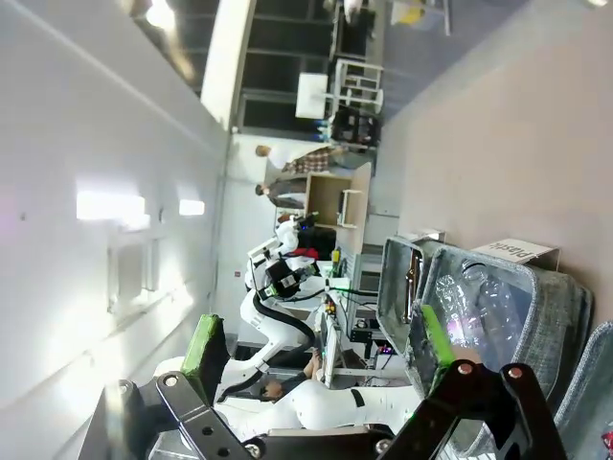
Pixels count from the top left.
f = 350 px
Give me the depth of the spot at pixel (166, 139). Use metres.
3.084 m.
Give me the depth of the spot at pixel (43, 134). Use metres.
1.508 m.
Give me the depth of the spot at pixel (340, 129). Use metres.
4.537 m.
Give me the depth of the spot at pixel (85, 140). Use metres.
1.902 m.
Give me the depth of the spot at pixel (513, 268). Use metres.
0.336 m.
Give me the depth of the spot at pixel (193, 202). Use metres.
3.931 m.
